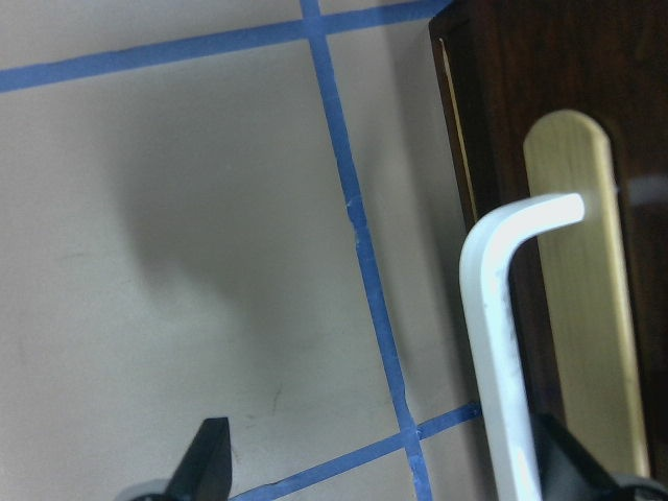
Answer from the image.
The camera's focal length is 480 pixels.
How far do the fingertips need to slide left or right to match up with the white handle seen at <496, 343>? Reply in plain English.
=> Estimate: 4.0 centimeters to the right.
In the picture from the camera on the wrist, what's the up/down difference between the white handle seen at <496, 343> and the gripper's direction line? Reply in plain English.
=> Just 2.7 centimeters up.
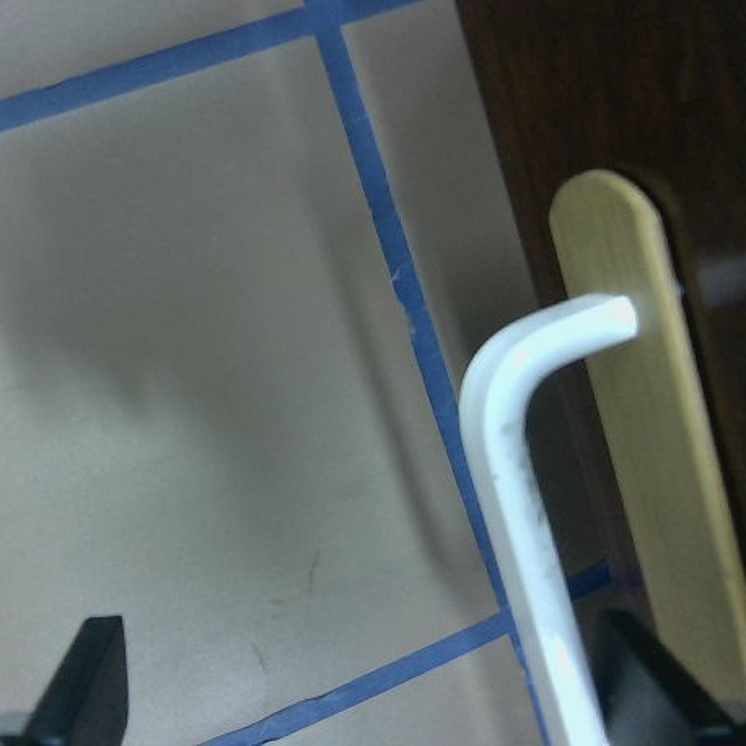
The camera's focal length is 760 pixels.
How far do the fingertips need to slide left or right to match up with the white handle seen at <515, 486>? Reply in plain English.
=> Estimate: 3.5 centimeters to the right.
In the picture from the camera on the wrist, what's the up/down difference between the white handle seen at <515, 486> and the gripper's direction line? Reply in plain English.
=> Just 3.0 centimeters up.
